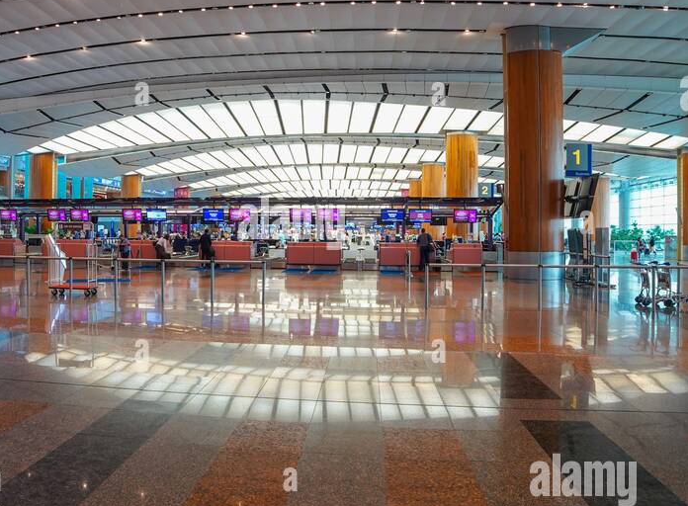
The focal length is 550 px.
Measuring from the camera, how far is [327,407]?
171 inches

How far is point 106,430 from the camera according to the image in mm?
3664

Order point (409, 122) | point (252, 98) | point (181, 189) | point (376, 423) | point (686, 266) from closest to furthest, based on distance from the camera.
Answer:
point (376, 423) → point (686, 266) → point (252, 98) → point (409, 122) → point (181, 189)

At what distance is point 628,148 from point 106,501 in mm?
39560

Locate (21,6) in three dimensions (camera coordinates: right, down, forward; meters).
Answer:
(-9.07, -6.87, 14.88)

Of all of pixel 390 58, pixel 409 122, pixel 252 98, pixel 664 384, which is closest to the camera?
pixel 664 384

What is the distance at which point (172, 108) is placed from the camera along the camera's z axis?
28994 mm

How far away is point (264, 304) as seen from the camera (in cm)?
1039

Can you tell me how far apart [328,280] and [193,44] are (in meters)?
9.39

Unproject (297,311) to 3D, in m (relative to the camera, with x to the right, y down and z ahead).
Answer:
(-0.89, 1.06, 9.78)

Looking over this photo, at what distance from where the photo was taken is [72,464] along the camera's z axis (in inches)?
122

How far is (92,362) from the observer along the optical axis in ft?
18.4

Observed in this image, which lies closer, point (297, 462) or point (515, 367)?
point (297, 462)

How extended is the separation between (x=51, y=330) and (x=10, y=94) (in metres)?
21.1

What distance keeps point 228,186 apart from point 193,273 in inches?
2039

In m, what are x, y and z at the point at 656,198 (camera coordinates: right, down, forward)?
(28.53, -4.94, 54.68)

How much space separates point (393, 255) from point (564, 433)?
59.6ft

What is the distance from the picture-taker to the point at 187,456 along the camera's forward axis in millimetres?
3283

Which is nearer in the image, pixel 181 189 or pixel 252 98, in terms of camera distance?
pixel 252 98

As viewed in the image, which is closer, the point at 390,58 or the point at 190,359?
the point at 190,359

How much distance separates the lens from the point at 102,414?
3983 millimetres

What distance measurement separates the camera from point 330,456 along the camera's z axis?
3.38 m

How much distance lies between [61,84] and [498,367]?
2296 centimetres
